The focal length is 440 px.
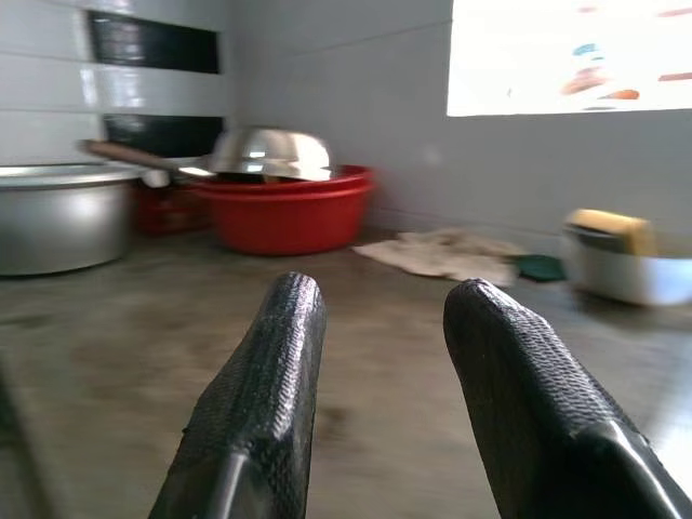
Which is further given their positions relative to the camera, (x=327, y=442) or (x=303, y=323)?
(x=327, y=442)

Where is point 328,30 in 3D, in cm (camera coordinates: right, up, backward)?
(-3.6, 42.8, -83.5)

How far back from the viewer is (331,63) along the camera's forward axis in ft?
2.76

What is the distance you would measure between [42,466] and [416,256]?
472 millimetres

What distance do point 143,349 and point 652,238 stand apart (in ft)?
1.83

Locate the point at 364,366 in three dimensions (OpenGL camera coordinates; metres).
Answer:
(0.014, -0.085, -0.339)

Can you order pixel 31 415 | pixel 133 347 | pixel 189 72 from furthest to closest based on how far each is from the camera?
pixel 189 72
pixel 133 347
pixel 31 415

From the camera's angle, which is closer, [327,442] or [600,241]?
[327,442]

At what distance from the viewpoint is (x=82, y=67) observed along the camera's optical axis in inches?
34.12

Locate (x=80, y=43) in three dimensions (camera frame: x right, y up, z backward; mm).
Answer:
(-523, 415, -858)

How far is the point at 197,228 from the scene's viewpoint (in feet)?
2.75

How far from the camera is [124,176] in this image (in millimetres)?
593

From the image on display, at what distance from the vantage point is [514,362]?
6.9 cm

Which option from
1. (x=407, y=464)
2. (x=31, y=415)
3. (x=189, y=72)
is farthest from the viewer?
(x=189, y=72)

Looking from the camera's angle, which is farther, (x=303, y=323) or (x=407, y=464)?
(x=407, y=464)

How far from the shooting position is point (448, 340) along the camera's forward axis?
10.2cm

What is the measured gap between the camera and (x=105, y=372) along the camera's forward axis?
0.33m

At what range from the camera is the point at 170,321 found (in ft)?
1.38

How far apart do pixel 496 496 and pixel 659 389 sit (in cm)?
30.2

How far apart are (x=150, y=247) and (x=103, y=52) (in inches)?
17.71

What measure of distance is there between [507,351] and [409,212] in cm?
72.1

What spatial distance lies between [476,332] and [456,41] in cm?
71.4

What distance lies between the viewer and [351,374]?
1.074ft
